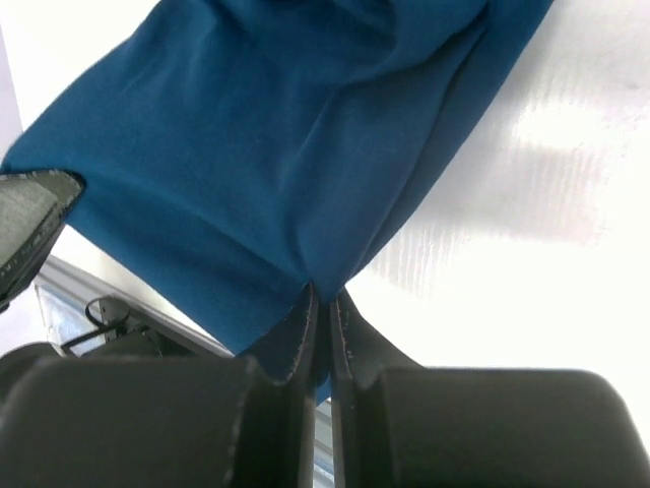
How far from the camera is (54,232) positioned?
191 millimetres

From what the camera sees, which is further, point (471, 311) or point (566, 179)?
point (471, 311)

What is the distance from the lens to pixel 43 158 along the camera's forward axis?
0.590ft

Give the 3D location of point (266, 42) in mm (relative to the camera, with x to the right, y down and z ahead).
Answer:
(-33, -114, 217)

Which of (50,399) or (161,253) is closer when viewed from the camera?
(50,399)

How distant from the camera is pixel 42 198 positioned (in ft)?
0.600

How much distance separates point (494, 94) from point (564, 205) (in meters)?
0.061

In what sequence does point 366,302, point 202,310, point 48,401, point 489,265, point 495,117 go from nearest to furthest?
point 48,401 < point 202,310 < point 495,117 < point 489,265 < point 366,302

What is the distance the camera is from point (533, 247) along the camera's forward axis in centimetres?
19.5

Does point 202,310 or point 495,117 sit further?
point 495,117

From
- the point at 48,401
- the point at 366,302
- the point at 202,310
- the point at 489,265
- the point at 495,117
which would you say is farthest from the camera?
the point at 366,302

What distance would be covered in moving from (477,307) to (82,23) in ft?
1.335

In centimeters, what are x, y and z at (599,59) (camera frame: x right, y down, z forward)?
(11.3, -7.8, 16.2)

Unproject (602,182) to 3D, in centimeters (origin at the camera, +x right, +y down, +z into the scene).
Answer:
(12.1, -2.9, 17.2)

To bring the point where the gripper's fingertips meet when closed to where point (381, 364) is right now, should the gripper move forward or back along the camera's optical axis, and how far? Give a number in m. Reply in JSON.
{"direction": "back", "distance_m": 0.073}

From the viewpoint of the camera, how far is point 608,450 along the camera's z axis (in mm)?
30

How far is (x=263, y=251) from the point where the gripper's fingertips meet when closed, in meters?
0.034

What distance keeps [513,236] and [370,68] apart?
10.9 cm

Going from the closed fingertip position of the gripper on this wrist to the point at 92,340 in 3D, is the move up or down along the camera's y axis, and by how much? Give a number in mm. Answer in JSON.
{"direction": "down", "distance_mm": 86}

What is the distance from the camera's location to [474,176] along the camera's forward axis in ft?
0.661

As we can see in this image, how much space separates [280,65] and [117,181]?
10.4cm

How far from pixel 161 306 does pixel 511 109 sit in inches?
14.20

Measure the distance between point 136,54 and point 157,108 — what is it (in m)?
0.040

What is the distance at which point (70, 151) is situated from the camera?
0.593 ft

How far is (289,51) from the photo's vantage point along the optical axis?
0.211m

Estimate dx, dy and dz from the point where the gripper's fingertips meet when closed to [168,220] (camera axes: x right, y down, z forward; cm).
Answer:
(-7.0, -3.1, 3.0)

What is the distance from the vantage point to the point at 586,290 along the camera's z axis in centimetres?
18.7
